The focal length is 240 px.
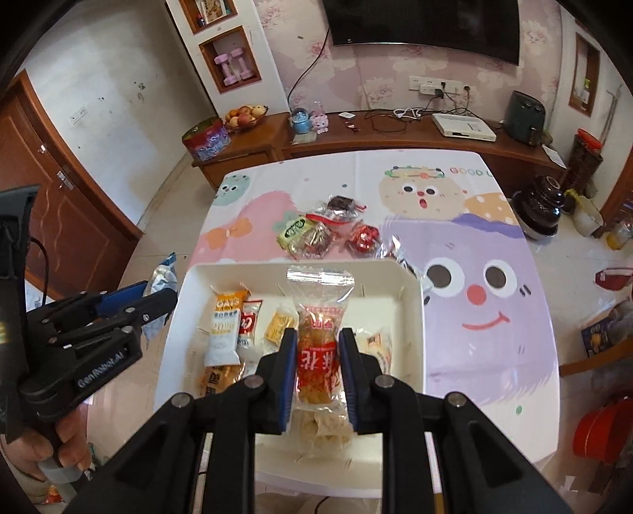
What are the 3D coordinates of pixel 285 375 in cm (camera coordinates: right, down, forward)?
(-1.2, 4.0, 8.6)

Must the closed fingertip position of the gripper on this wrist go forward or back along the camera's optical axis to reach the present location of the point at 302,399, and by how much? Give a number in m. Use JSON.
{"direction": "back", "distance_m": 0.018}

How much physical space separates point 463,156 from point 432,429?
58.9cm

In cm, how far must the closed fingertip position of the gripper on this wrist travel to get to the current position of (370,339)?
16.1

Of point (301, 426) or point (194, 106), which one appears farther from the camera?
point (194, 106)

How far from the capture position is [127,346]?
0.313 feet

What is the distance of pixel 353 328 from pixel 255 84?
4.635 ft

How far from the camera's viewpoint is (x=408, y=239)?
1.206 feet

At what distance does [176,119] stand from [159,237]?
1412 mm

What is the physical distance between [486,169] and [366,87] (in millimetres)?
1087

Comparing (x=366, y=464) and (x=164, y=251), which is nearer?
(x=366, y=464)

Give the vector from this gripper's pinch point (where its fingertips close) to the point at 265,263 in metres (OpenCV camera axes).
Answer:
(-0.066, -0.047, 0.169)

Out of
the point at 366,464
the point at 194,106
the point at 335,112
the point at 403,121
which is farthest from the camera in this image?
the point at 194,106

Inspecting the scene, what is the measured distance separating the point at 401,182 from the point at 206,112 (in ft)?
9.952

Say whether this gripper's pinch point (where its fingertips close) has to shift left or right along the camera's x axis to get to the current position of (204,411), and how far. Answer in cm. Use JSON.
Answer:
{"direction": "left", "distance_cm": 4.0}

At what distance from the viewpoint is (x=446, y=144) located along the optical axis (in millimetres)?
945

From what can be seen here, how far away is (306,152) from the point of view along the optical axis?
1.153 metres

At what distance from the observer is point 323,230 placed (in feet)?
1.237

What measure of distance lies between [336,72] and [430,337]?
1428 millimetres

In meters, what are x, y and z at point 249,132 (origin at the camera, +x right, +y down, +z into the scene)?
(-0.366, -0.757, 1.114)

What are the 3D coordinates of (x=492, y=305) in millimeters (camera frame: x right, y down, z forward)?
(253, 48, 282)

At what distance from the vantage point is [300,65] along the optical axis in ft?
3.289

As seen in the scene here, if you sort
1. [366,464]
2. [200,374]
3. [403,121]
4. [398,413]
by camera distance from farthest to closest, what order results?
1. [403,121]
2. [200,374]
3. [366,464]
4. [398,413]

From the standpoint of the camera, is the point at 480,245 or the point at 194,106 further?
the point at 194,106

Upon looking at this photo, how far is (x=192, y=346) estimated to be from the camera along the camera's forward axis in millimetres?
313

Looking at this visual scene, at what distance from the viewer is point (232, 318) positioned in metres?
0.317

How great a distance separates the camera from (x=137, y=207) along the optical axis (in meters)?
1.678
